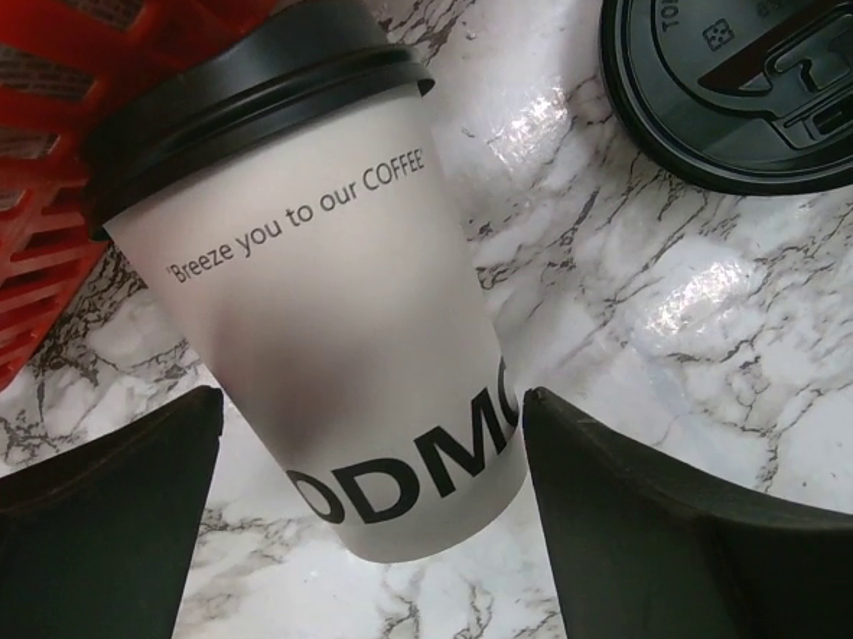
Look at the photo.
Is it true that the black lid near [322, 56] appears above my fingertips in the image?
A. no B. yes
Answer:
B. yes
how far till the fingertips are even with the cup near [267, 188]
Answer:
0.6cm
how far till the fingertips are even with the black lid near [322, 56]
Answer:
2.5cm
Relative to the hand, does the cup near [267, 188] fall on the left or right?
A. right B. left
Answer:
B. left
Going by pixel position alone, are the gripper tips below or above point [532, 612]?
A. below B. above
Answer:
B. above
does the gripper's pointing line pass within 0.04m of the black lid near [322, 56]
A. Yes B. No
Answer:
B. No
